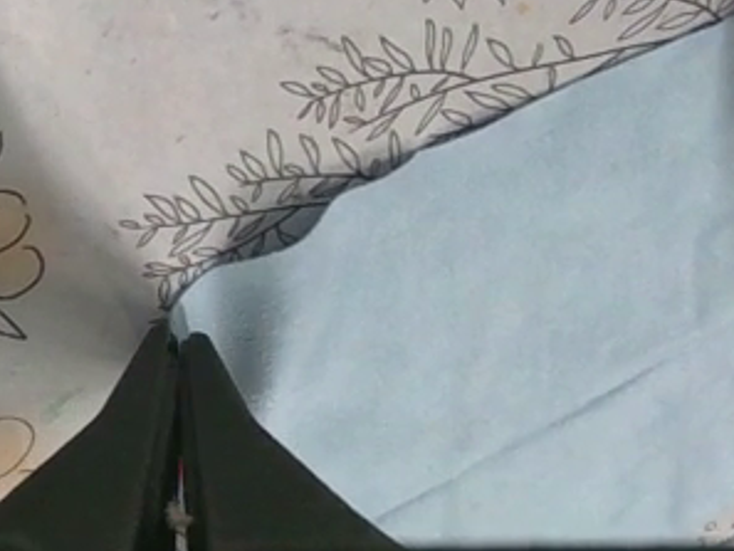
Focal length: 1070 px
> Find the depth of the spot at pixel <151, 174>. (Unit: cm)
13.4 centimeters.
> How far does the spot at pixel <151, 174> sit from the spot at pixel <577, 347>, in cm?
9.6 centimeters.
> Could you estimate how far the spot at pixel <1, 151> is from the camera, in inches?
4.7 inches.
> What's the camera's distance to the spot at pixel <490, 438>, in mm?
202 millimeters.
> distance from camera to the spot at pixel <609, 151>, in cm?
17.8 centimeters.
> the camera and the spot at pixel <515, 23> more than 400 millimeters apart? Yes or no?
No.
